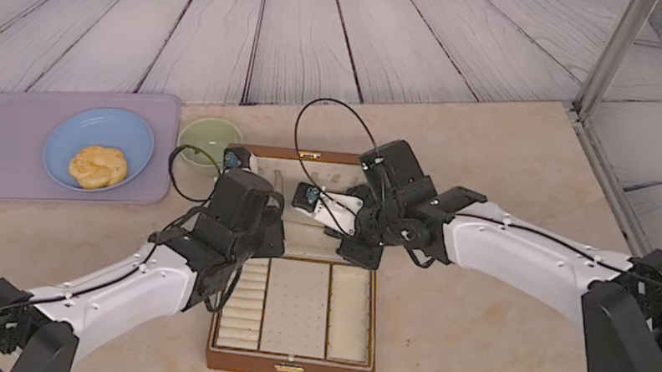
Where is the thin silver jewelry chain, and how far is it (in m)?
(125, 368), 0.903 m
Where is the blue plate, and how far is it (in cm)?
(93, 125), 119.0 cm
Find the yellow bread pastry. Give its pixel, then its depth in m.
(95, 166), 1.096 m
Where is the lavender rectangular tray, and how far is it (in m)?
(19, 125), 1.205 m
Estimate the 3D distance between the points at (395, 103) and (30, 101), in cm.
72.3
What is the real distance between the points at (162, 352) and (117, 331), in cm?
38.3
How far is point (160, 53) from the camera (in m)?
1.175
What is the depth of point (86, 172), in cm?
108.4
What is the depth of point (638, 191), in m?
1.117
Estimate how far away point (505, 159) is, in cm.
116.0
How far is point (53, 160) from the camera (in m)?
1.128
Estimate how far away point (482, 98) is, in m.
1.263
